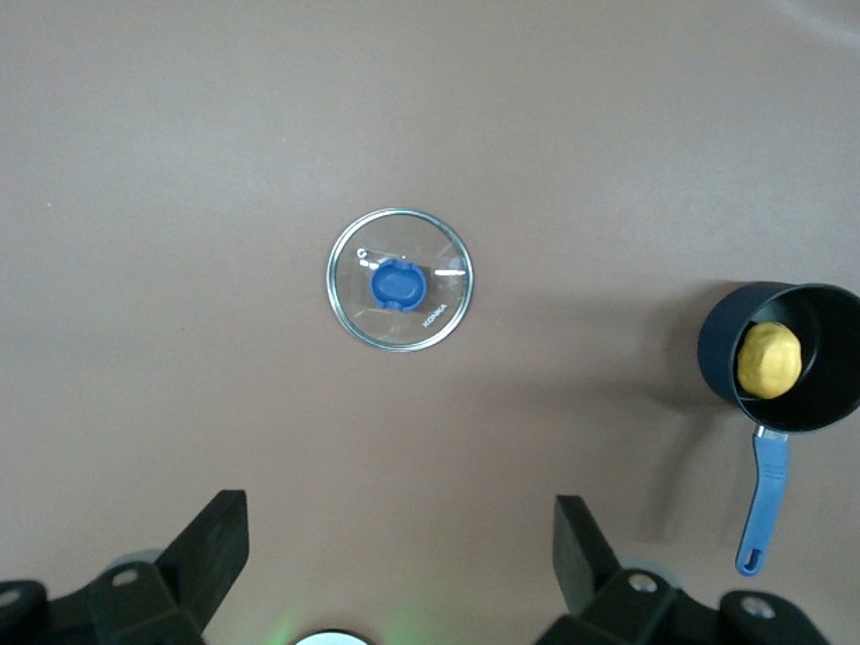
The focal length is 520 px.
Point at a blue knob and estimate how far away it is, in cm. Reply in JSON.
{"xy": [398, 282], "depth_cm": 56.6}
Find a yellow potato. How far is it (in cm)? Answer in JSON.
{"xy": [769, 356], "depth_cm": 57.5}
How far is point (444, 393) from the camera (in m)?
0.651
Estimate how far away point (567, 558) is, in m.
0.138
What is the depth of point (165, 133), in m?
0.591
